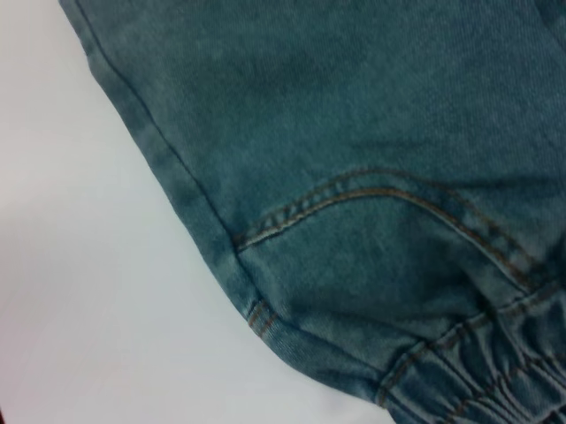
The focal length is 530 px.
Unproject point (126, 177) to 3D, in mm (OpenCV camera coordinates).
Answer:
(-74, -16, 244)

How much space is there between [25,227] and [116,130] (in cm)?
6.2

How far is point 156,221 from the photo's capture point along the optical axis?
0.781 ft

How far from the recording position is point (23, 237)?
25.0 centimetres

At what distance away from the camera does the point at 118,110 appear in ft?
0.819

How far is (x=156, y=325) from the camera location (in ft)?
0.758

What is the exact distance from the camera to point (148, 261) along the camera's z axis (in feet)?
0.775

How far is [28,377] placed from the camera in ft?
0.790

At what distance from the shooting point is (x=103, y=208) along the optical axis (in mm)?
244

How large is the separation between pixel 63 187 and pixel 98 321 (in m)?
0.064

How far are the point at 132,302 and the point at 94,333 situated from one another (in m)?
0.022

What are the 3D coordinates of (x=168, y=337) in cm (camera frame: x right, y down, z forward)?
(-5.1, 5.3, 22.9)

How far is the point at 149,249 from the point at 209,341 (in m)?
0.049

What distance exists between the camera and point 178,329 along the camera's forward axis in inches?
9.01
